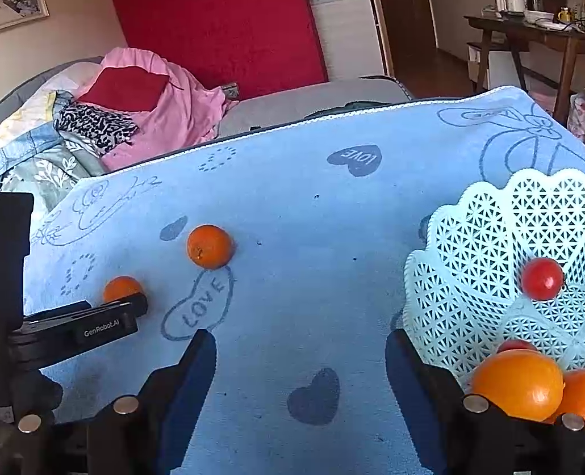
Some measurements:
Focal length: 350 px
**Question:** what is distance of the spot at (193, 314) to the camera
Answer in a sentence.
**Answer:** Its depth is about 26.5 cm.

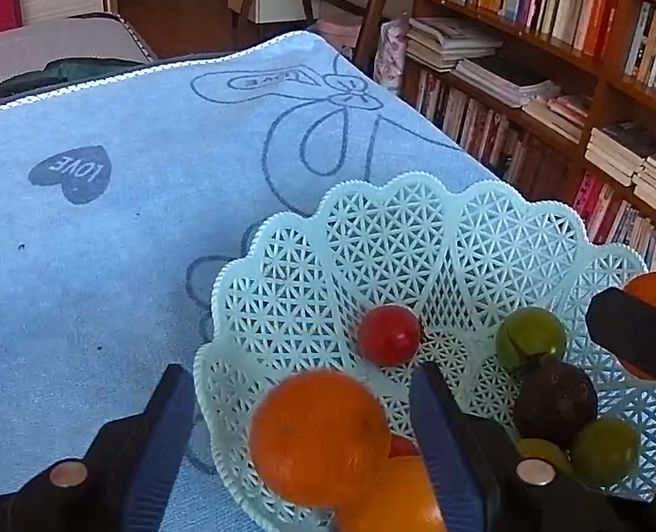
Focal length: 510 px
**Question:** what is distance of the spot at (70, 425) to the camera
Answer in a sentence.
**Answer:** Its depth is about 20.1 cm.

